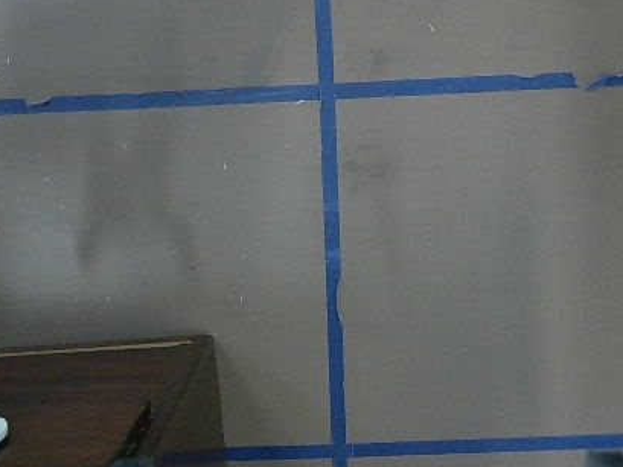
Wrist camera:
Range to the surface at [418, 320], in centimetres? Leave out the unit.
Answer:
46
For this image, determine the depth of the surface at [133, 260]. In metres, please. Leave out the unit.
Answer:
0.46
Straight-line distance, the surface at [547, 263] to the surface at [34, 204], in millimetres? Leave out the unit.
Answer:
333
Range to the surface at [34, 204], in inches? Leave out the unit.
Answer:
18
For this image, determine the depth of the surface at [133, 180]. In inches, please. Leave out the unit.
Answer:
18
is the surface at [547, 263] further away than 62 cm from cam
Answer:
no
